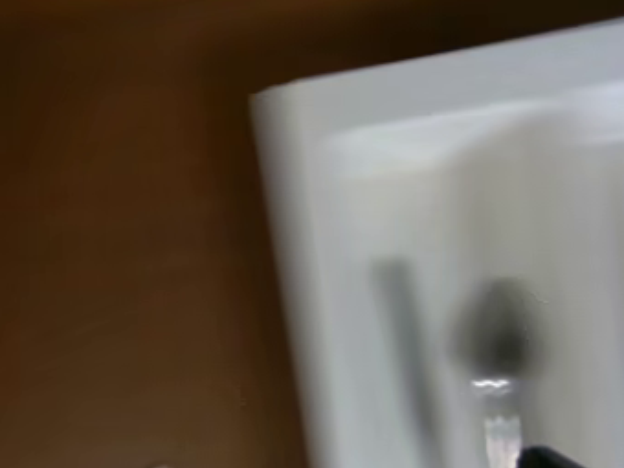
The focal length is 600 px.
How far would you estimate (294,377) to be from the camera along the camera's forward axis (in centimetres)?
25.8

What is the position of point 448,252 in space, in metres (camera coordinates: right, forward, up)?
(0.056, 0.254, -0.008)

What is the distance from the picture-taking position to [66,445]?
0.879 ft

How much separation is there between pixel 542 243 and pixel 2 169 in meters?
0.243

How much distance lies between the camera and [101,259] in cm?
26.7

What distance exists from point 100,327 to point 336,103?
0.489ft

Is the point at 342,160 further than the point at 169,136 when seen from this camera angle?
No

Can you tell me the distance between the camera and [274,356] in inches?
10.21

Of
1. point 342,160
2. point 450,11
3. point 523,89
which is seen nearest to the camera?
point 523,89

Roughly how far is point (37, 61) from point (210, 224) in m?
0.113

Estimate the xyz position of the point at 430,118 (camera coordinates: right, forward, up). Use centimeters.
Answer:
(4.0, 21.3, 4.0)

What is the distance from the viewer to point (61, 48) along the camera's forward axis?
0.271 meters

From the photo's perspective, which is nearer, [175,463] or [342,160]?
[342,160]

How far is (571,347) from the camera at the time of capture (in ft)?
0.812

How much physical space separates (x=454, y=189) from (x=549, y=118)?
4.4cm

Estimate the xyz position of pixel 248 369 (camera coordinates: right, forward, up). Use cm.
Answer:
(-2.8, 26.0, -6.0)

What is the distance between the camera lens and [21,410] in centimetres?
27.1

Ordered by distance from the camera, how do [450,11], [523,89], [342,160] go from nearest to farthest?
[523,89] → [342,160] → [450,11]

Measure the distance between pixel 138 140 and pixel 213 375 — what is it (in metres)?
0.111

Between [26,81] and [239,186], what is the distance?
114 millimetres

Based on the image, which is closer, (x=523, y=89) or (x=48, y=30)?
(x=523, y=89)

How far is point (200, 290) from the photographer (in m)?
0.263

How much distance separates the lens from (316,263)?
21.2 cm
